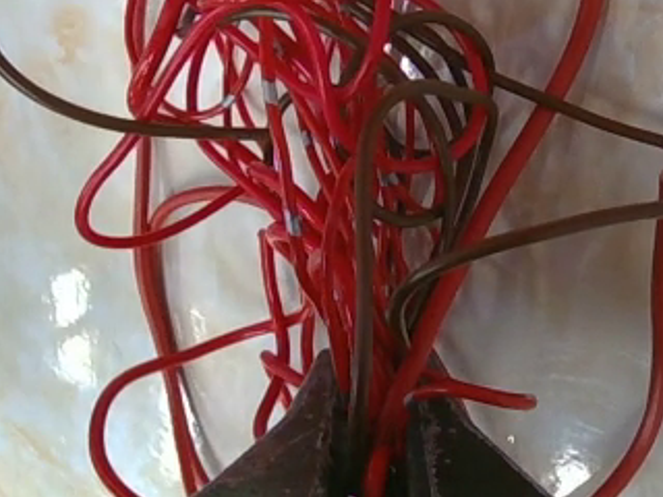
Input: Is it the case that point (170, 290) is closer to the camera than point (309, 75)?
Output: No
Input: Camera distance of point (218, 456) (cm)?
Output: Looking through the camera, point (218, 456) is about 21.6 centimeters away.
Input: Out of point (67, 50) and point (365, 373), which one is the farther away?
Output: Between point (67, 50) and point (365, 373), the object deeper in the scene is point (67, 50).
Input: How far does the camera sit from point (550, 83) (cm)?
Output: Measured from the camera, point (550, 83) is 12.4 centimeters away.
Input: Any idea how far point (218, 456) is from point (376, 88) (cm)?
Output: The straight-line distance between point (218, 456) and point (376, 88) is 12.8 centimeters.
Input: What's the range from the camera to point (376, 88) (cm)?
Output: The depth of point (376, 88) is 12.1 centimeters.
